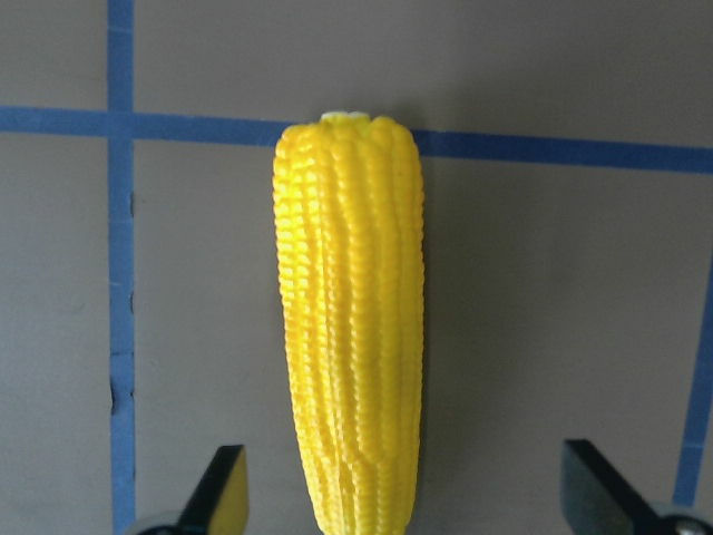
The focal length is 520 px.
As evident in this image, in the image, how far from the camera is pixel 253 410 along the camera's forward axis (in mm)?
216

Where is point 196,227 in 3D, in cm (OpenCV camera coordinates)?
(-6.5, -1.5, 20.4)

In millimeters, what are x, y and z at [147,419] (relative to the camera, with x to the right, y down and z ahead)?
(-90, 65, 217)

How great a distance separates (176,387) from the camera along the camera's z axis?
0.215m

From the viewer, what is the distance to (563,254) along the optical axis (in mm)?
204

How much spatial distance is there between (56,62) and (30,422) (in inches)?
5.81

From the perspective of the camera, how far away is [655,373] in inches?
8.36

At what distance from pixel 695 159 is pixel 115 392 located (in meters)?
0.251

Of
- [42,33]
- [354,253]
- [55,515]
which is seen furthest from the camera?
[55,515]

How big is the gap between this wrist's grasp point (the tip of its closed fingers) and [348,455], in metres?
0.022

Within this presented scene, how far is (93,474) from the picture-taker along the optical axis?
0.222 meters

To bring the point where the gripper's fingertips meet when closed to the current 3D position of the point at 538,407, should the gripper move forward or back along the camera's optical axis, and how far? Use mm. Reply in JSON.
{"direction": "forward", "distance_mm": 55}

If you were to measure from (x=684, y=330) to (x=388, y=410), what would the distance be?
0.129 metres

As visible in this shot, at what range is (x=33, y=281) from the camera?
0.208 metres

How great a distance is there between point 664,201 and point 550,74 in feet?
0.219

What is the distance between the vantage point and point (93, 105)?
19.6cm

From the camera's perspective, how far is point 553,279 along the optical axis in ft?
0.676

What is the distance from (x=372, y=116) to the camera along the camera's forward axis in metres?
0.196

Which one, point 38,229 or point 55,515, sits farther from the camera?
point 55,515

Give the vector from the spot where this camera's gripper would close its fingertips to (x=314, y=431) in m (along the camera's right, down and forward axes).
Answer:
(-0.028, -0.001, 0.018)

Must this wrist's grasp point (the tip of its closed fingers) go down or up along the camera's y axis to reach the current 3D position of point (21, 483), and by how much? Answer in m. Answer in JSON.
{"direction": "down", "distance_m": 0.036}

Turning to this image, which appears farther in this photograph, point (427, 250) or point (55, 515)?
point (55, 515)

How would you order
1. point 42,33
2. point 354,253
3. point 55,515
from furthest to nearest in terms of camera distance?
point 55,515, point 42,33, point 354,253

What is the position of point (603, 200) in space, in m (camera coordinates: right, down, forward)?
(0.094, -0.026, 0.201)

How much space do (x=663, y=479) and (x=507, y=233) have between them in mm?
128

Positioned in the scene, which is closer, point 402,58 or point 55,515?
point 402,58

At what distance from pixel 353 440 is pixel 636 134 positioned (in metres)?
0.155
